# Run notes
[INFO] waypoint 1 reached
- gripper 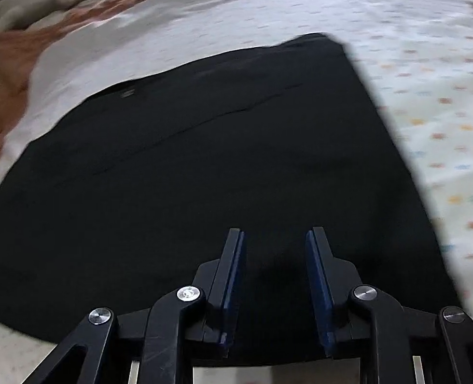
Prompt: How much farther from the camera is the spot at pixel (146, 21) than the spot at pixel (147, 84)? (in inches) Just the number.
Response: 7.8

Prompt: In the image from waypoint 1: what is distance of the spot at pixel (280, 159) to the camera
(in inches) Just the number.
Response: 9.3

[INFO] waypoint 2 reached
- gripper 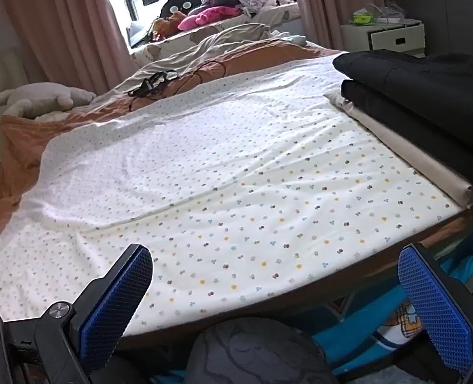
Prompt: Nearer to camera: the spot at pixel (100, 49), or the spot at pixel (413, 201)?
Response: spot at pixel (413, 201)

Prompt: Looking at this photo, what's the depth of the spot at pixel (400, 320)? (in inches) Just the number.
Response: 17.7

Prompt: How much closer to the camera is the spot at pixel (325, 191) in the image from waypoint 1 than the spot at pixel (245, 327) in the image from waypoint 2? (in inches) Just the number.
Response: 4.4

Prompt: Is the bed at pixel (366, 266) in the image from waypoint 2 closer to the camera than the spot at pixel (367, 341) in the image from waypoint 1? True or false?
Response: false

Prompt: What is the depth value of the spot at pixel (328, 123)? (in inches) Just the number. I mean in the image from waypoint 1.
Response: 9.4

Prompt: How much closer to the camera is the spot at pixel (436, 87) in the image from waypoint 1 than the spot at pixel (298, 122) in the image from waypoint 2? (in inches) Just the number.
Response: 16.1

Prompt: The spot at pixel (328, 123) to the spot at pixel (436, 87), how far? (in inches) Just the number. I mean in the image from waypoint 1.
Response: 4.7

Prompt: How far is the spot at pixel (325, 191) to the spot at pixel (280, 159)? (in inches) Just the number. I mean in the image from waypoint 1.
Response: 1.9

